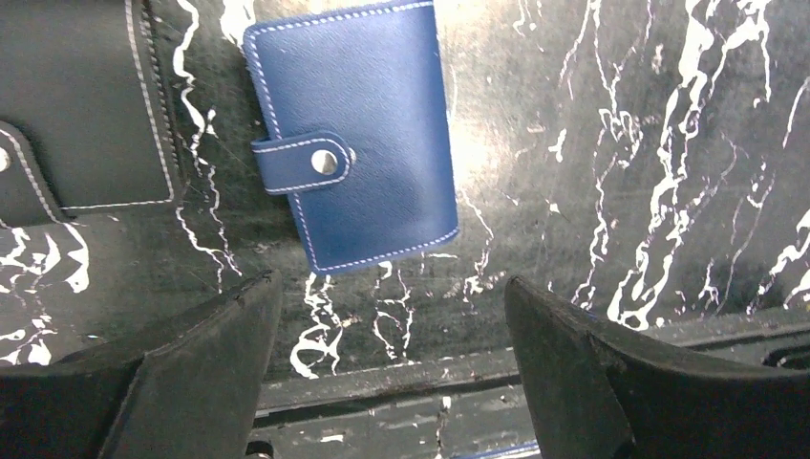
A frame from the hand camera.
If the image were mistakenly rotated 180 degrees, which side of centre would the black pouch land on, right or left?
Right
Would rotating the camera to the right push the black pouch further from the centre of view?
Yes
